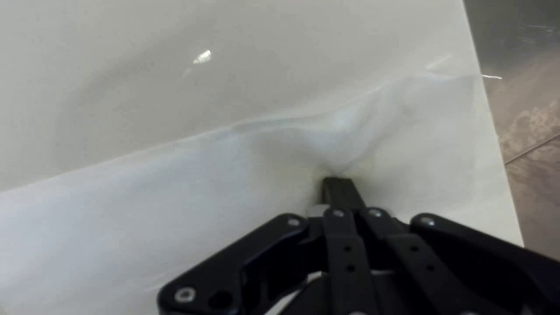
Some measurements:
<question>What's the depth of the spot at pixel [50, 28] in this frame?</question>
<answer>Estimated at 123 millimetres.</answer>
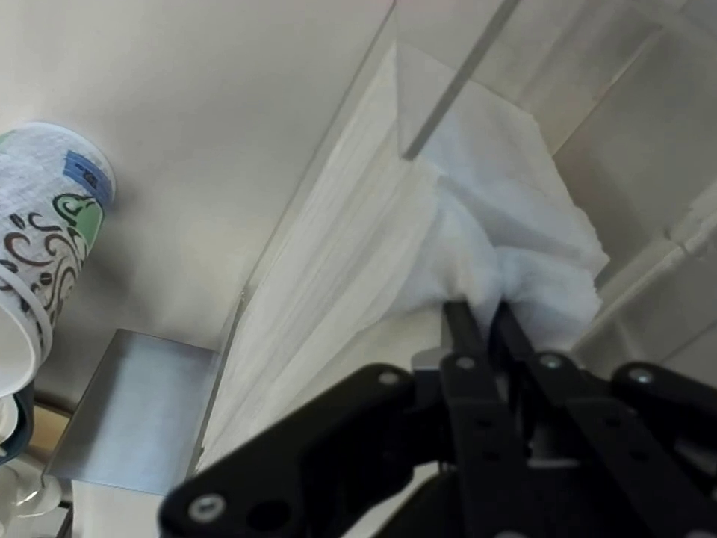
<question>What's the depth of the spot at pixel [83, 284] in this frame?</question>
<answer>Estimated at 362 millimetres.</answer>
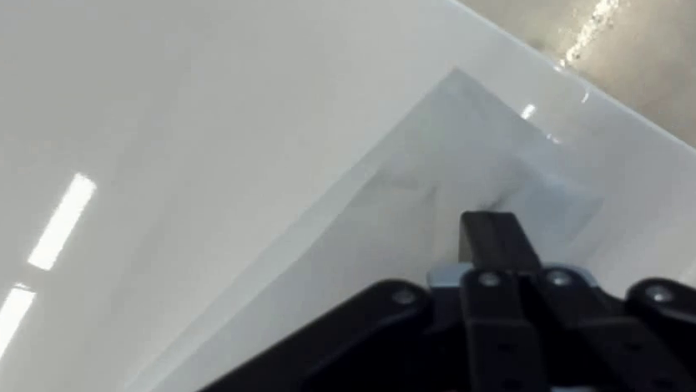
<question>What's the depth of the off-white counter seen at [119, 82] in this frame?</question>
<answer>Estimated at 292 millimetres.</answer>
